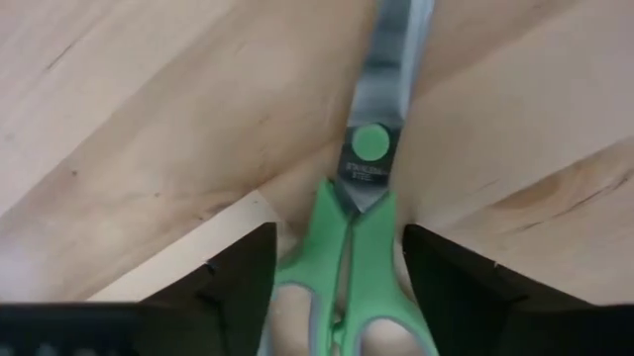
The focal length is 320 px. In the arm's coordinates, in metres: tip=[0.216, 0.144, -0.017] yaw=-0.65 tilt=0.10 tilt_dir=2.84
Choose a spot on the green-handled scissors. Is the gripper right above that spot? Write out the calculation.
Green-handled scissors: pixel (355, 207)
Where the gripper would land: (344, 233)
Offset right in the picture ≈ 0.003 m
Offset up in the picture ≈ 0.015 m
Picture right, in the arm's axes = (cos(yaw), sin(yaw)) = (cos(-0.65), sin(-0.65)) = (0.796, -0.605)
Picture up, in the arm's axes = (-sin(yaw), cos(yaw)) = (0.605, 0.796)
Move = offset right × picture right + offset up × picture up = 0.003 × (0.796, -0.605) + 0.015 × (0.605, 0.796) = (0.011, 0.010) m
New position = tip + move = (0.216, 0.144) + (0.011, 0.010) = (0.227, 0.154) m
Length of the move = √(0.011² + 0.010²) = 0.015 m
Lined up (within 0.02 m)? 0.015 < 0.02, so yes
